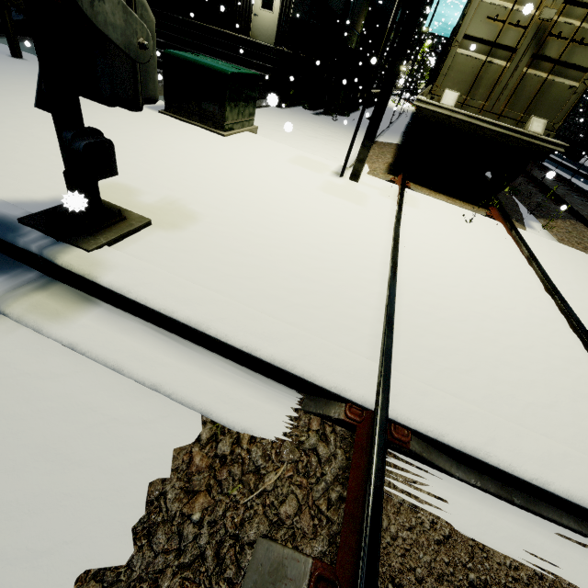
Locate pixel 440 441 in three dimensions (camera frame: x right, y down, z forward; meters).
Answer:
(0.91, 0.92, 1.83)

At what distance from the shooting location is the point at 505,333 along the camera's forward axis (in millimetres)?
2855

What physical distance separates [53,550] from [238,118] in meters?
6.69

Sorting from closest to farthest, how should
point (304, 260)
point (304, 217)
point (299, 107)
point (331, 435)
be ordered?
1. point (331, 435)
2. point (304, 260)
3. point (304, 217)
4. point (299, 107)

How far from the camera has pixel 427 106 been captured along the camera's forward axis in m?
5.77

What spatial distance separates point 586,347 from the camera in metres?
2.97

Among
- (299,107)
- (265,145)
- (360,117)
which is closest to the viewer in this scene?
(360,117)

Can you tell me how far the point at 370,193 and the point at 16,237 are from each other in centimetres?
472

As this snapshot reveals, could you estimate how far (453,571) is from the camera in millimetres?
1483

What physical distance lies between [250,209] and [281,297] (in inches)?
61.0

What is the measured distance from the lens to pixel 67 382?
70.6 inches

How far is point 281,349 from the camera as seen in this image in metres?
2.00

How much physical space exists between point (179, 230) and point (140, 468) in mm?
2048

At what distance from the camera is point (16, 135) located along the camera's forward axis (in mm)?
3580

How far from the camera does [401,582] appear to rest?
140 centimetres

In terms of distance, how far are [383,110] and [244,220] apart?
3.24 metres

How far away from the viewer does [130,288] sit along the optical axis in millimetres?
2098

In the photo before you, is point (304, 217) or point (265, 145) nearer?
point (304, 217)

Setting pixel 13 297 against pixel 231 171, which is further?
pixel 231 171

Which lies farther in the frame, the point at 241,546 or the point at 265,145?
the point at 265,145

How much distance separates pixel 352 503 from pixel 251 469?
0.56 metres

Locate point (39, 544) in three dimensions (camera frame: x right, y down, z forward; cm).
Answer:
(-109, 108, 126)

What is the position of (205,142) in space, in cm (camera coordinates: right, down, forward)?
(-154, -263, 512)
